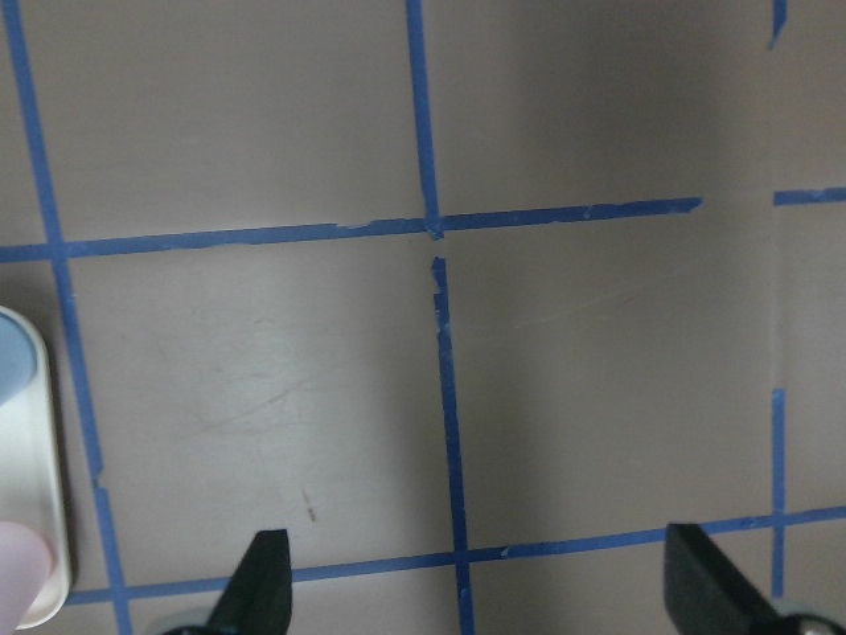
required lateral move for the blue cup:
Left.
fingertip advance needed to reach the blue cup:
212 millimetres.
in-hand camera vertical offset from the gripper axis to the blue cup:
17 millimetres up.
